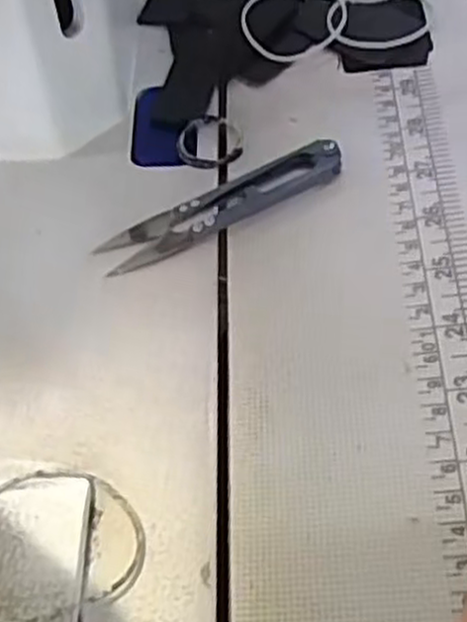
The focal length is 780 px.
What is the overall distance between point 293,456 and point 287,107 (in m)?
0.17

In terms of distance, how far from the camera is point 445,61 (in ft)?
1.13

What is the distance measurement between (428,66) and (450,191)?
75 millimetres

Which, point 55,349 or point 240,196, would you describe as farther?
point 240,196

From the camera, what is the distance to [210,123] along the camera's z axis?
1.125 ft

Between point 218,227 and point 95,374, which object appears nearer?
point 95,374

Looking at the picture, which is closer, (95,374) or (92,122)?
(95,374)

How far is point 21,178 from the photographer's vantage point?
1.091ft

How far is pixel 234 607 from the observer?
222 millimetres

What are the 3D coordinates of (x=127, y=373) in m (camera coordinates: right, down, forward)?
(-0.037, 0.022, 0.271)

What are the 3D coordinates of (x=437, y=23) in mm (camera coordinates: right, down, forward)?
(92, -130, 357)

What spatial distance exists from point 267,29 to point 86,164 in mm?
110

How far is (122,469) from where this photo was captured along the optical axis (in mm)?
248

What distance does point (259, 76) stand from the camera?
0.36 metres

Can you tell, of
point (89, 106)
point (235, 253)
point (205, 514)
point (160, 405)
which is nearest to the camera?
point (205, 514)

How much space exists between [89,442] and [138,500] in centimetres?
2.7

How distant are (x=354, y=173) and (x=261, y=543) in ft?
0.52

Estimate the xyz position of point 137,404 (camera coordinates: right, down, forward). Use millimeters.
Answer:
(-33, 32, 263)

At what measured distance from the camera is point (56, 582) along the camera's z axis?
218mm

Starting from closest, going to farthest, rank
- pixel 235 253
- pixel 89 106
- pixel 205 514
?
pixel 205 514, pixel 235 253, pixel 89 106

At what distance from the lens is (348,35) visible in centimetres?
35.8

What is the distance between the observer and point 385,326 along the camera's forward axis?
0.27m

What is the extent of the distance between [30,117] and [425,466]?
20.8 centimetres
